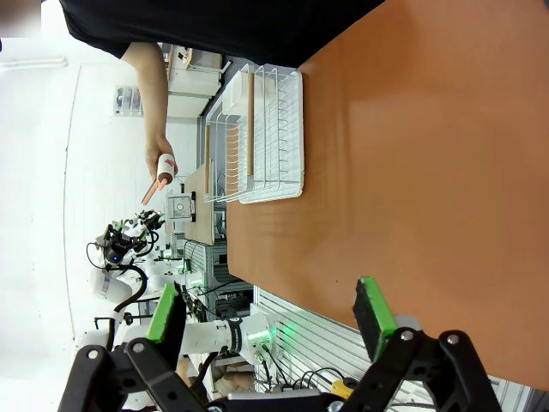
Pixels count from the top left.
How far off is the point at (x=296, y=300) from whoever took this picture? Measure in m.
0.790
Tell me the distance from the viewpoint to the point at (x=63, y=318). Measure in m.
2.905
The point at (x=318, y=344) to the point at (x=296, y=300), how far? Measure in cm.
16.5
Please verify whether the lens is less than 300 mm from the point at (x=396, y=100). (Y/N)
N
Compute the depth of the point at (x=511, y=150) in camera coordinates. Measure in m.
0.296
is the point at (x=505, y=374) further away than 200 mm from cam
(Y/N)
Y
